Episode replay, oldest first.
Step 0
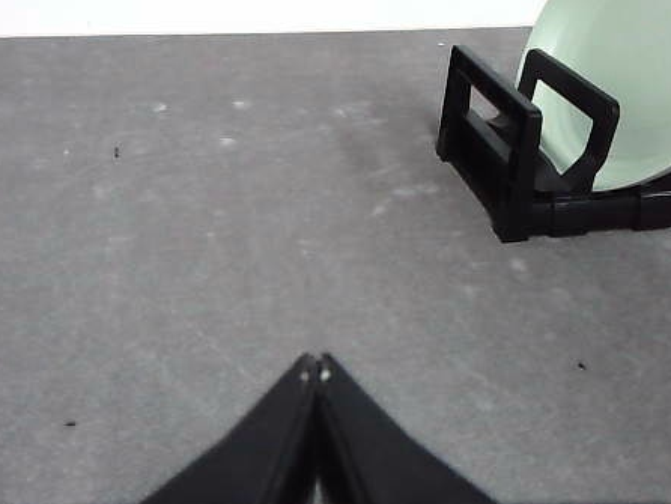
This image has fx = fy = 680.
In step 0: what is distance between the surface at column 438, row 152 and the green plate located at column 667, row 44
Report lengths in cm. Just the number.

15.2

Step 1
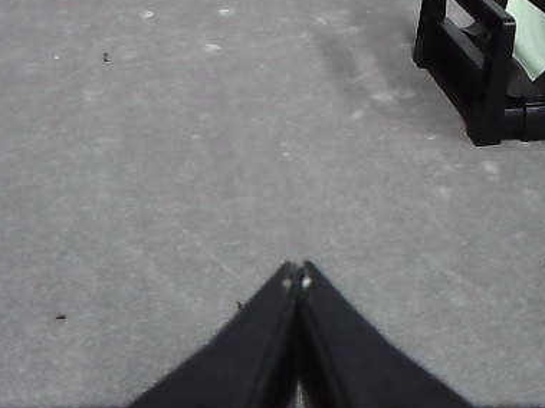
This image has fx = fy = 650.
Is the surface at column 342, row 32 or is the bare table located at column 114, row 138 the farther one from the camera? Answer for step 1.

surface at column 342, row 32

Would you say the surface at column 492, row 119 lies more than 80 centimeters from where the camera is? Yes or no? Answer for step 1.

No.

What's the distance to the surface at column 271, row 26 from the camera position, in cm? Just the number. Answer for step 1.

51.1

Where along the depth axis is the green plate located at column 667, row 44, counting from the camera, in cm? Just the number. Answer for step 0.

40.5

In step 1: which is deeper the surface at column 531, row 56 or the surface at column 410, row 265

surface at column 531, row 56

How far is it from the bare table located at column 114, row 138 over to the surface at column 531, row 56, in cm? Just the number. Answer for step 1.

26.7

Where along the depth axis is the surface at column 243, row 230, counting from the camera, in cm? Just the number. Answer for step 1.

31.7

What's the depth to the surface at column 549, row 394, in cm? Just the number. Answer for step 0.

29.2

